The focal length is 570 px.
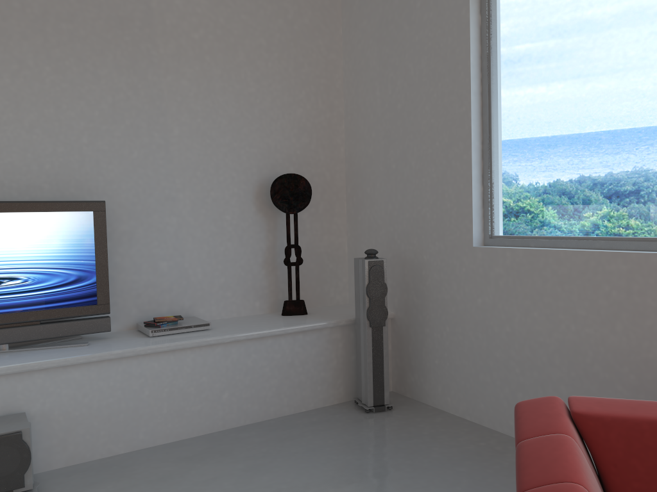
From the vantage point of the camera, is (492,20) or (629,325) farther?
(492,20)

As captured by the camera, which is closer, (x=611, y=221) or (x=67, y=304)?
(x=611, y=221)

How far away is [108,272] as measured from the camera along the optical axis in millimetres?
3763

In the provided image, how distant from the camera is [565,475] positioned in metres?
1.54

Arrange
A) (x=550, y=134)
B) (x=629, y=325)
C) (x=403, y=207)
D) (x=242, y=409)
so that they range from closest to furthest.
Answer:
(x=629, y=325) < (x=550, y=134) < (x=242, y=409) < (x=403, y=207)

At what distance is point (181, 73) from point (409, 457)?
122 inches

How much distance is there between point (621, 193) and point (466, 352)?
4.79ft

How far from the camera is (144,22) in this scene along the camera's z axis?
409 cm

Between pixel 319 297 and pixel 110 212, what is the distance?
1.86m

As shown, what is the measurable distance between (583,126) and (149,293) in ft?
10.1

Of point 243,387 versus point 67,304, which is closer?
point 67,304

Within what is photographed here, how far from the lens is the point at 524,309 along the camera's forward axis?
11.4ft

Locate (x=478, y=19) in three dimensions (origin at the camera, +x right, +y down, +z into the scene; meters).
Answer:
(1.00, -1.51, 3.78)

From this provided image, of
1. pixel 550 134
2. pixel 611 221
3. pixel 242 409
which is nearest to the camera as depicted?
pixel 611 221

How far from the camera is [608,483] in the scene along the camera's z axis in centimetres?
182

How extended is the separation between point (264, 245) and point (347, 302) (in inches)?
38.2

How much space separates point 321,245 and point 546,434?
3270 mm

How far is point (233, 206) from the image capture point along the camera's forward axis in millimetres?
4490

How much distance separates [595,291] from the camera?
307 cm

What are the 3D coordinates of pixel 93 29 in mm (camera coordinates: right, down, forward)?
(-1614, -1490, 3905)

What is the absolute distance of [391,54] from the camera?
175 inches

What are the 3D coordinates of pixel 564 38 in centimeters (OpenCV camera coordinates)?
(137, -121, 331)

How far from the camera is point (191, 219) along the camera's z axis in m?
4.31
